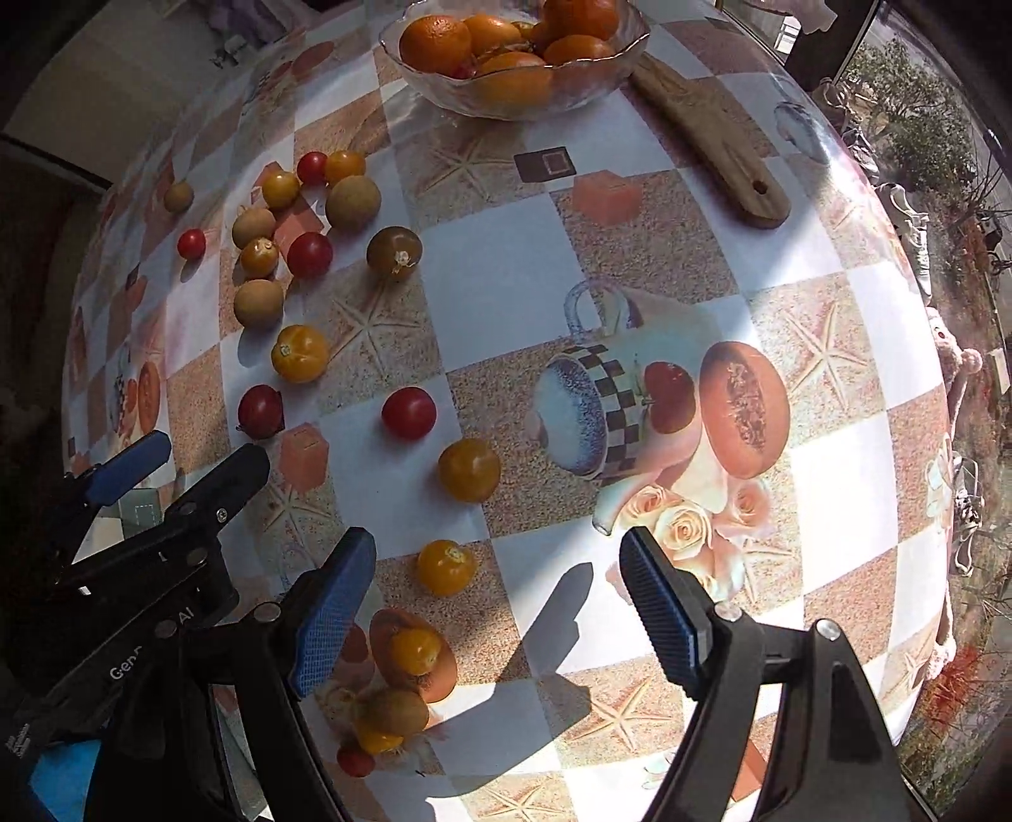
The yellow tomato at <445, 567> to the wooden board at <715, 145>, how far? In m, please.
Approximately 0.215 m.
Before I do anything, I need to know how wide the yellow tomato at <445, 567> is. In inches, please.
Approximately 0.8 in.
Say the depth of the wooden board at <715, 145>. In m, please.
Approximately 0.120 m.
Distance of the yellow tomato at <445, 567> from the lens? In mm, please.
Approximately 132 mm.
